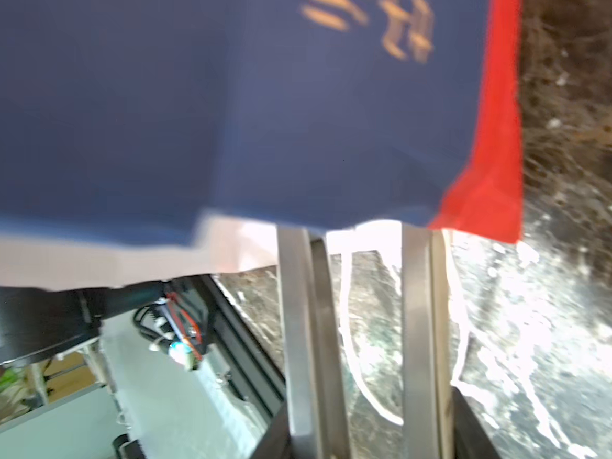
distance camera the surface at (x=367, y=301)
197 millimetres
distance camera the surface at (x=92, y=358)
861 millimetres
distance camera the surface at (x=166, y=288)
404 millimetres
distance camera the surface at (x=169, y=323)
417 millimetres
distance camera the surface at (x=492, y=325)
140 millimetres
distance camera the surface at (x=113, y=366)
765 millimetres
